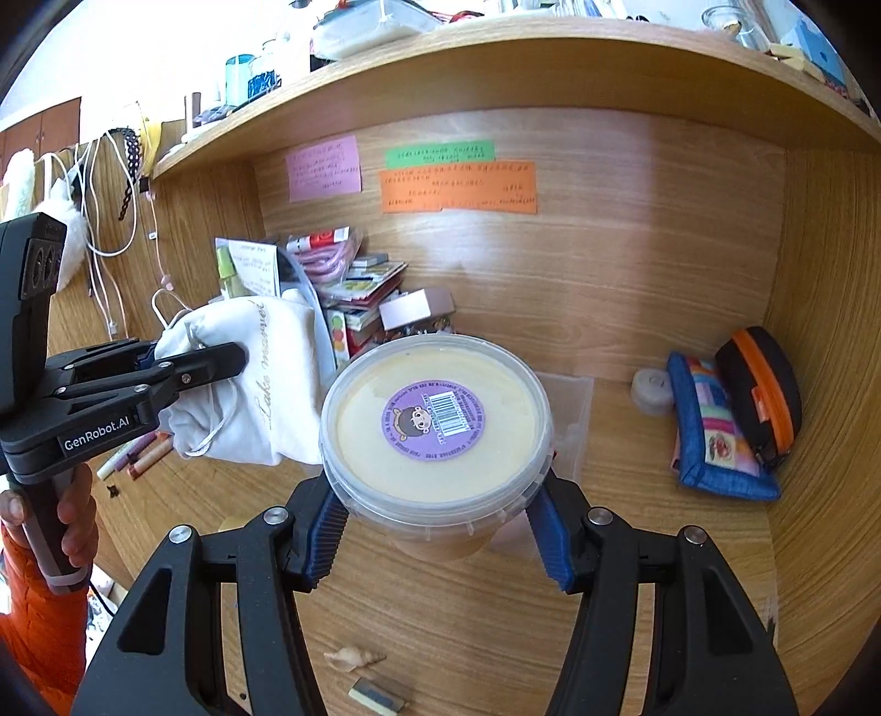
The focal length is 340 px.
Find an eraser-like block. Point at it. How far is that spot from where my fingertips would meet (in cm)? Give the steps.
Where the fingertips would meet: at (437, 460), depth ≈ 12.9 cm
Eraser-like block: at (423, 304), depth ≈ 40.2 cm
Ahead = object depth − fingertip depth = 40.2 − 12.9 = 27.3 cm
Right of the fingertips ≈ -1.4 cm
Down from the fingertips ≈ -11.0 cm
Total distance = √(ahead² + right² + down²) = √(27.3² + (-1.4)² + (-11.0)²) = 29.5 cm
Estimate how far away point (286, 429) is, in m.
0.171
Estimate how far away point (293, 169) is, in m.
0.447
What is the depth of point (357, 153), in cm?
39.8
